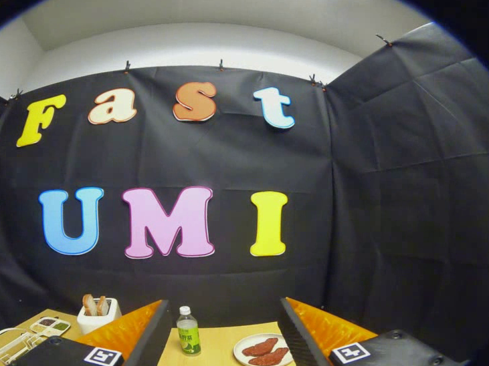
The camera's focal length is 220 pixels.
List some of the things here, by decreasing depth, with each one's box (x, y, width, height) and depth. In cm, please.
blue letter: [254, 87, 40, 42]; 93.8 cm
yellow letter: [250, 191, 38, 65]; 89.4 cm
orange letter: [173, 82, 44, 40]; 86.3 cm
pink letter: [122, 186, 93, 73]; 81.3 cm
yellow letter: [88, 88, 48, 36]; 78.2 cm
blue letter: [39, 187, 65, 68]; 69.0 cm
brown meat piece: [242, 337, 36, 20]; 56.3 cm
green bottle: [177, 306, 24, 50]; 52.4 cm
white square container: [77, 298, 44, 37]; 44.3 cm

